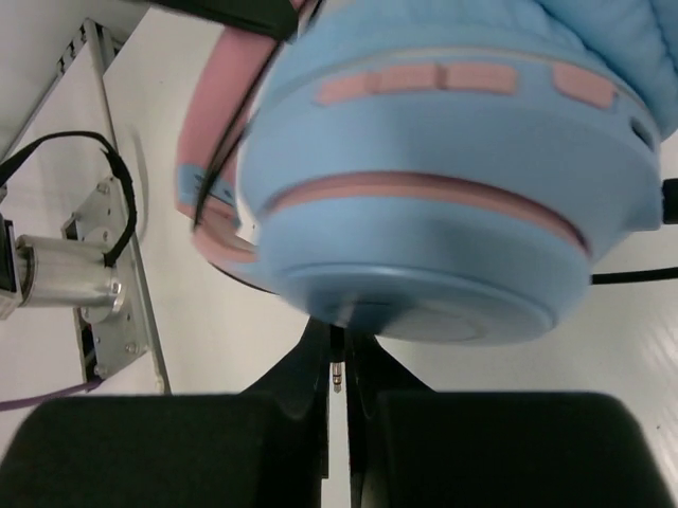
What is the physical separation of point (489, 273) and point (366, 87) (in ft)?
0.117

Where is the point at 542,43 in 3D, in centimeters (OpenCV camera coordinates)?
(3.1, -3.4, 6.4)

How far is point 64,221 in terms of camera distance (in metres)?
0.508

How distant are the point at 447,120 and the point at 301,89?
0.027 metres

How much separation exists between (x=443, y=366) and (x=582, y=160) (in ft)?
0.604

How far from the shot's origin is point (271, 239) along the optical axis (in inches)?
3.17

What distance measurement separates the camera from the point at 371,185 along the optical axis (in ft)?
0.218

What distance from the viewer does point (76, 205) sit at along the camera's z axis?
493 mm

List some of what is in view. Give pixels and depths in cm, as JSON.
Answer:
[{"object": "metal fitting", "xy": [64, 277], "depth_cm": 37.6}, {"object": "blue ear cup", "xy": [444, 202], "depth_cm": 6.4}]

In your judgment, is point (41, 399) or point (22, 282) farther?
point (41, 399)

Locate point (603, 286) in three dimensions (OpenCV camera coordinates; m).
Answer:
(0.119, 0.013, 0.191)

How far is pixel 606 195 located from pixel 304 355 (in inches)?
2.77

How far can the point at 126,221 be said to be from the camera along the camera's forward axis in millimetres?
412

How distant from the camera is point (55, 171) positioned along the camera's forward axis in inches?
21.21

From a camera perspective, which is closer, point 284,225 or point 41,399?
point 284,225

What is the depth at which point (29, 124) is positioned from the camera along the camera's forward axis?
0.627 meters

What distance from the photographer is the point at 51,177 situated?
54.4 cm

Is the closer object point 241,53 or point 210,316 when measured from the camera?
point 241,53
